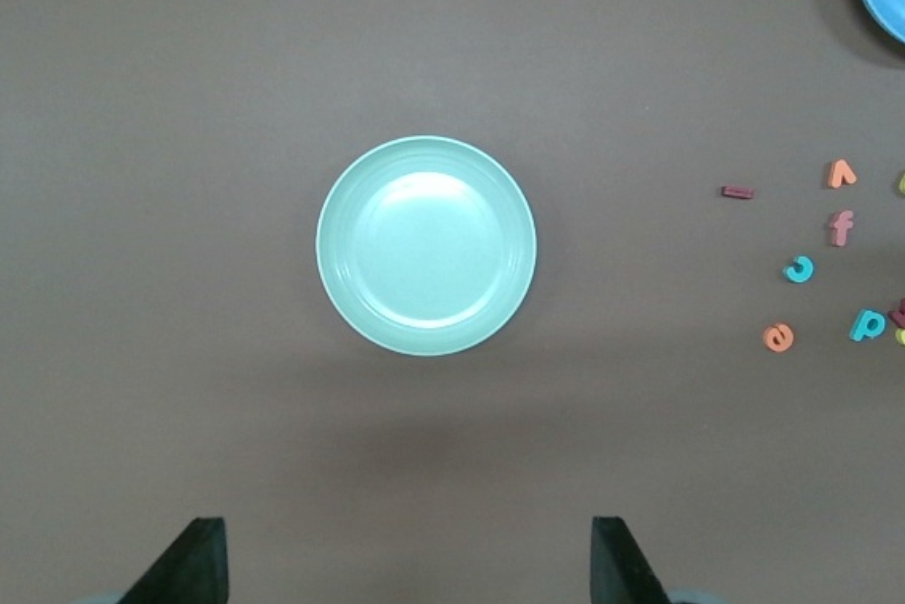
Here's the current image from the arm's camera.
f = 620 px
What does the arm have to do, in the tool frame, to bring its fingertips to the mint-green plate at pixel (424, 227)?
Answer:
left by 1.3 centimeters, then up by 9.1 centimeters, then forward by 41.7 centimeters
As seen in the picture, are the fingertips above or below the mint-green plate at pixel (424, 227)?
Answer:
below
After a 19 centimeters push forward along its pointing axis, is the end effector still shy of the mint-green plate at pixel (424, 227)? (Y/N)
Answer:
Y
